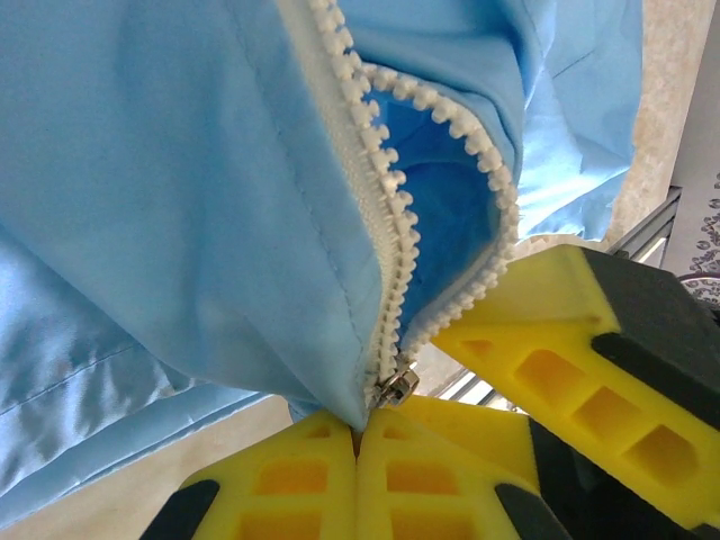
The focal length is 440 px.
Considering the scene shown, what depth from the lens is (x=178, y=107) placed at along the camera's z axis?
7.3 centimetres

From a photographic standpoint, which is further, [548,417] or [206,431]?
[206,431]

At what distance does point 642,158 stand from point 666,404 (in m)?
0.461

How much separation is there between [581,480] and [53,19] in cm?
16.8

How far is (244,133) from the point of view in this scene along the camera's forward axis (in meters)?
0.068

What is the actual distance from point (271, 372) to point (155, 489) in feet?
0.345

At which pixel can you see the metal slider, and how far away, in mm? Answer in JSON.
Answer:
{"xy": [394, 389], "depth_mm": 91}

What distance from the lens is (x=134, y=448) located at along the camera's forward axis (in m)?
0.139

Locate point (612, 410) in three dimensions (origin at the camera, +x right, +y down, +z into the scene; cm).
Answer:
(5.0, 2.6, 8.4)

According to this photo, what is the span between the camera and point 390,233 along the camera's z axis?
0.071 metres

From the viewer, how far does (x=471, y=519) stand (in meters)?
0.054

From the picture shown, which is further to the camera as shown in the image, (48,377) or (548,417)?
(48,377)

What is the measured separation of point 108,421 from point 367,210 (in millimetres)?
111

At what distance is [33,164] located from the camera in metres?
0.078

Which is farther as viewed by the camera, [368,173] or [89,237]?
[89,237]

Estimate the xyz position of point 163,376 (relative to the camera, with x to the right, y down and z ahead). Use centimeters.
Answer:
(-5.9, 3.2, 13.9)

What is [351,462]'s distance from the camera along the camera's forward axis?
0.221 ft

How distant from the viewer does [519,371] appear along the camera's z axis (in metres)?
0.093
